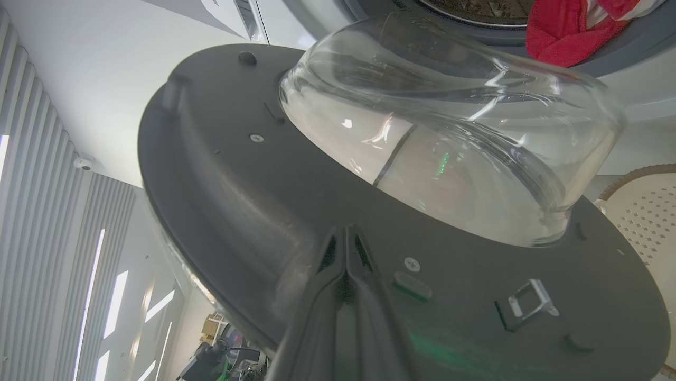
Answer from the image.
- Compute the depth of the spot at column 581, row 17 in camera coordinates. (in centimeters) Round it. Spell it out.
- Twenty-five centimetres
